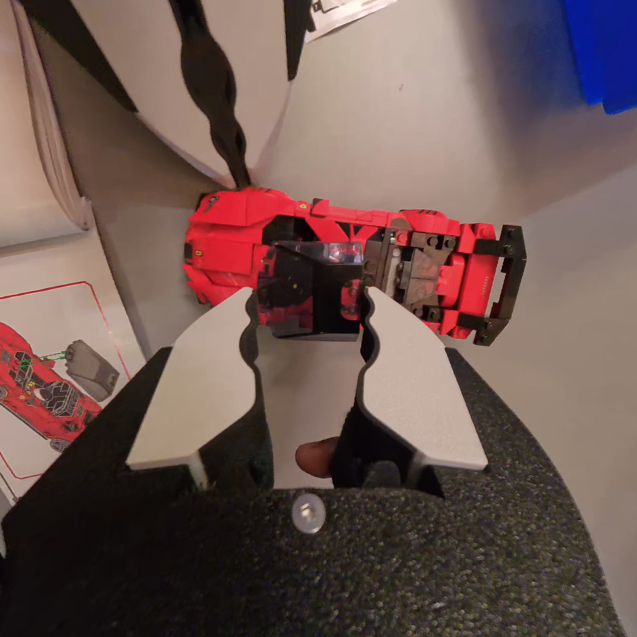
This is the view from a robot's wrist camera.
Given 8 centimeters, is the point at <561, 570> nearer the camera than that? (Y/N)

Y

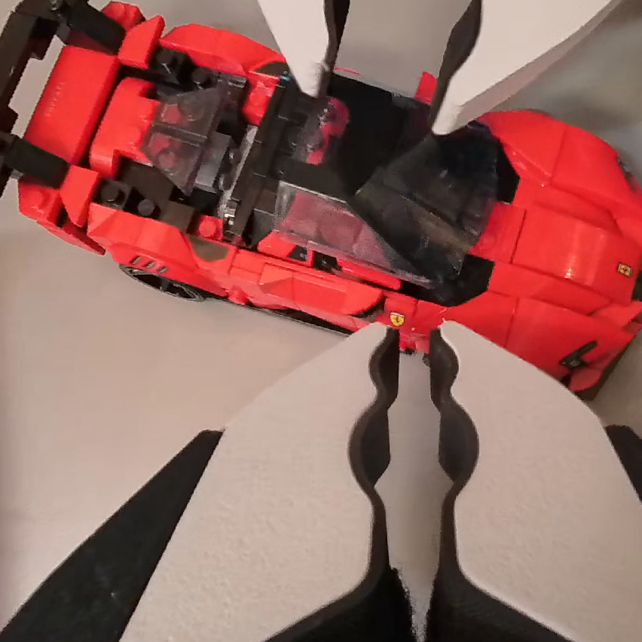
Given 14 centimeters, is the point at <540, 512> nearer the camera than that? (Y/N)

Y

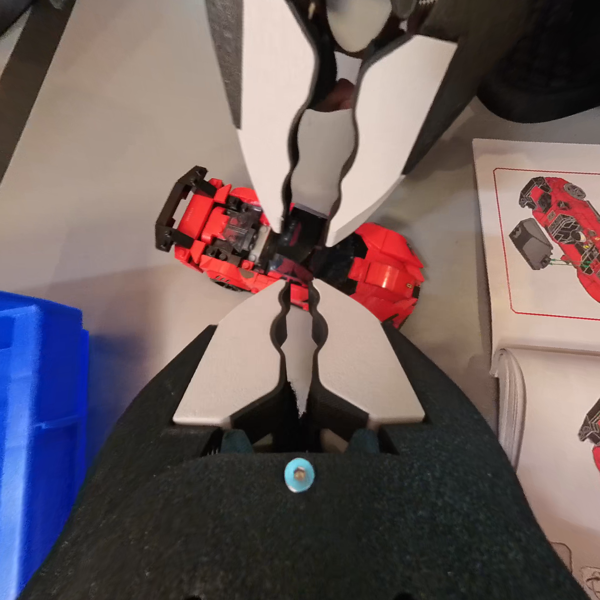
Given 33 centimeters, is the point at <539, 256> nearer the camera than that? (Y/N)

Y

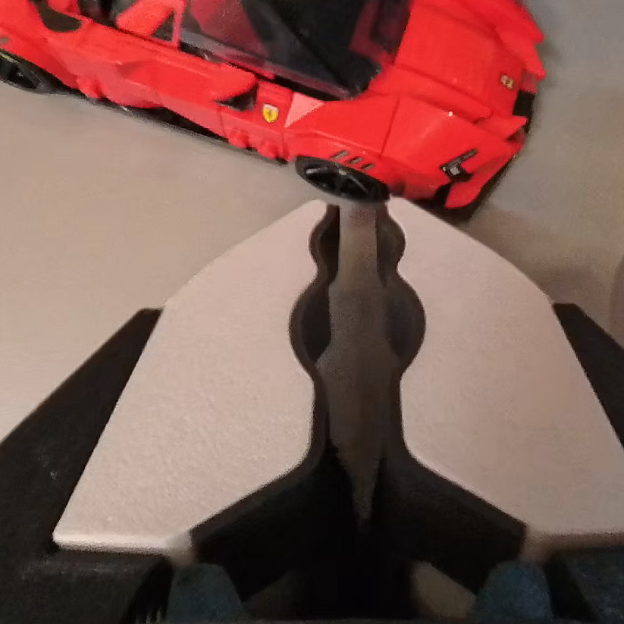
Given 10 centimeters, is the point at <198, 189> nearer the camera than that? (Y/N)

N

